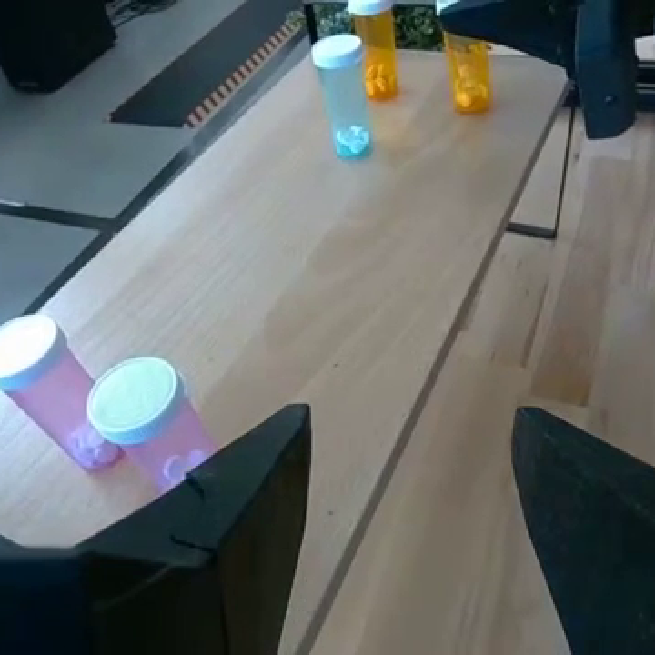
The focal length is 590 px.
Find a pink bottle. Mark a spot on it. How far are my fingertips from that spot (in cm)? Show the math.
Where the fingertips would meet: pixel (424, 435), depth ≈ 11.0 cm
Pink bottle: pixel (28, 364), depth ≈ 18.0 cm
Ahead = object depth − fingertip depth = 18.0 − 11.0 = 7.0 cm
Right of the fingertips ≈ -11.5 cm
Down from the fingertips ≈ -0.9 cm
Distance = √(ahead² + right² + down²) = √(7.0² + (-11.5)² + (-0.9)²) = 13.5 cm
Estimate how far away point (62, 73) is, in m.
2.94
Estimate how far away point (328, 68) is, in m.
0.30
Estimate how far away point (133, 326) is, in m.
0.27
